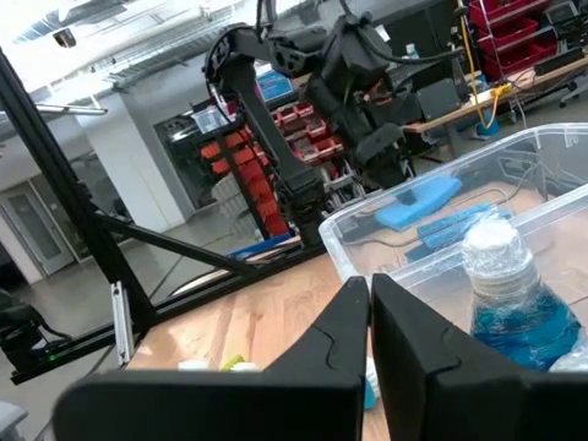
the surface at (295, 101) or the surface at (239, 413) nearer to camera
The surface at (295, 101) and the surface at (239, 413) differ in depth, and the closer of them is the surface at (239, 413).
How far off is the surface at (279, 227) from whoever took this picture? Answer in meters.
Looking through the camera, the surface at (279, 227) is about 2.658 metres away.
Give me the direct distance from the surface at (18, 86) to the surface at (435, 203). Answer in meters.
As the crow flies, the surface at (18, 86) to the surface at (435, 203) is 0.698 metres.
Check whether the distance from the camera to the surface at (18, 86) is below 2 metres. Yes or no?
yes
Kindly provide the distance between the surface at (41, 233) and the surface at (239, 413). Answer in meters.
From the surface at (41, 233) to the surface at (239, 413) it is 5.813 metres.
